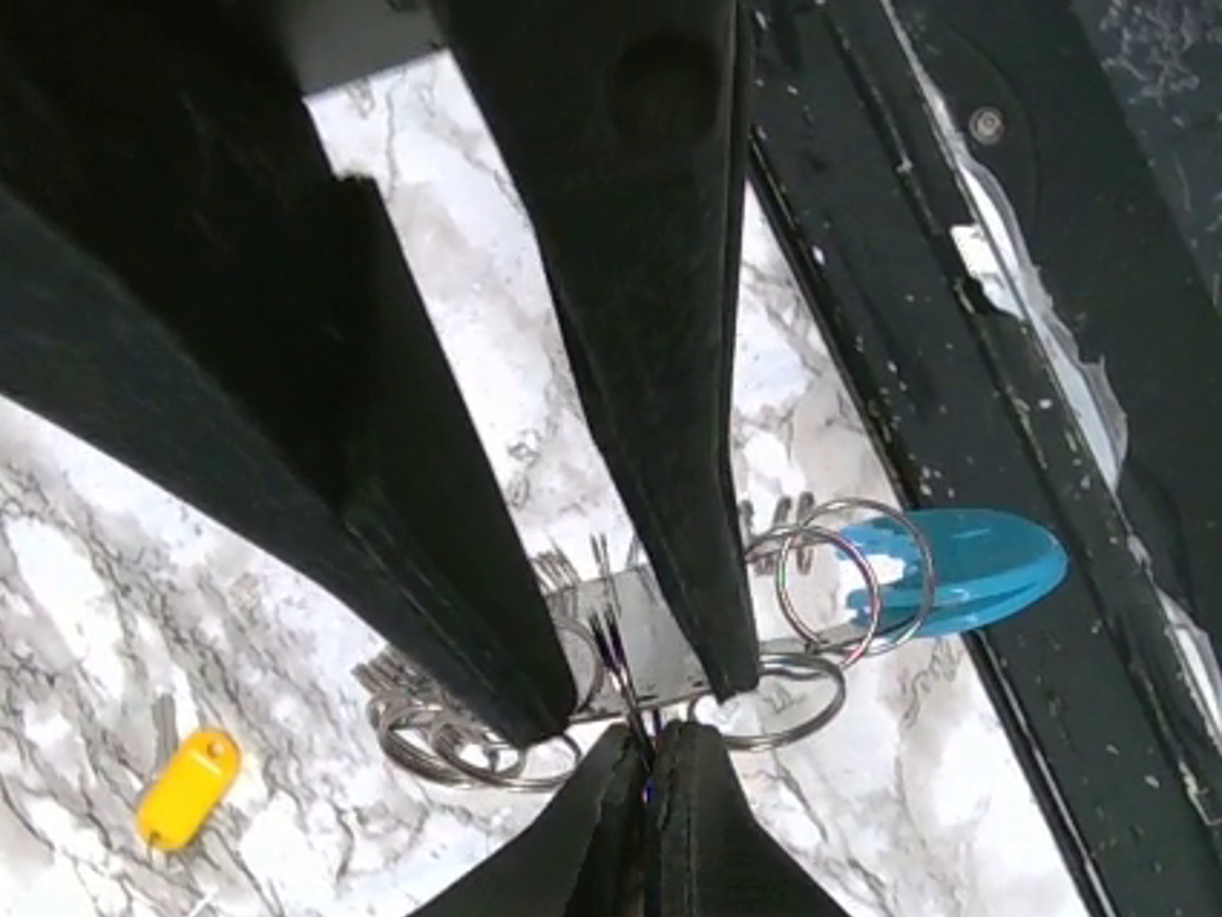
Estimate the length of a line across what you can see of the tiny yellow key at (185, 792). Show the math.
True size ≈ 4.8 cm
Opposite edges: (151, 842), (227, 734)
Apparent size = √((227 − 151)² + (842 − 734)²) = 132 px
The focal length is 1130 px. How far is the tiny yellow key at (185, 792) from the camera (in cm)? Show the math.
Distance = focal length × true size ÷ apparent size = 1130 × 4.8 ÷ 132 = 41.1 cm
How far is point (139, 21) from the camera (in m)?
0.082
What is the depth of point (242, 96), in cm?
9.8
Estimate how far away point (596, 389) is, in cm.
9.2
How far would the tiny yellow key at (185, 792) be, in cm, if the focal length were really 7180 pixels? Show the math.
Distance = focal length × true size ÷ apparent size = 7180 × 4.8 ÷ 132 = 261.1 cm
